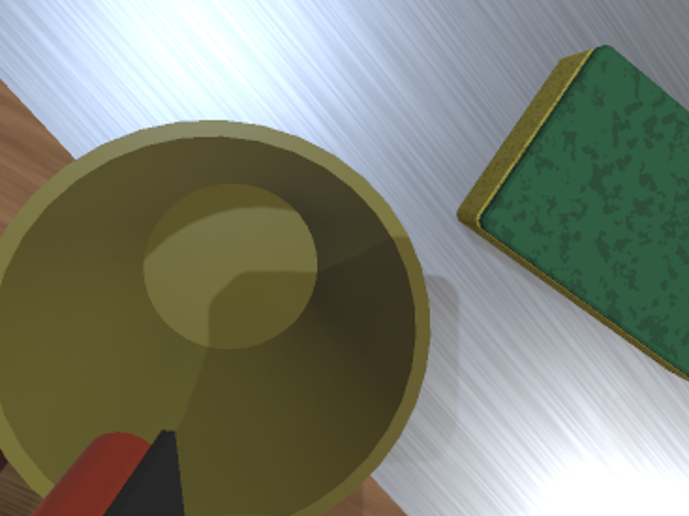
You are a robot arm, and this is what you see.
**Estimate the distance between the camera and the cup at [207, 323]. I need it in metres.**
0.235

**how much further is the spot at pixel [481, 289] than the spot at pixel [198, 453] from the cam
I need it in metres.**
0.071

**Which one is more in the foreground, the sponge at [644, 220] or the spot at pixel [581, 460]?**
sponge at [644, 220]

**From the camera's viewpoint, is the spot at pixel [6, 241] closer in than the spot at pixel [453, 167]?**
Yep

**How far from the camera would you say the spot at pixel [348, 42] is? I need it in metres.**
0.232

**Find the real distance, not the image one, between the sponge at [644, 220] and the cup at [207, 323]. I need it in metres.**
0.136

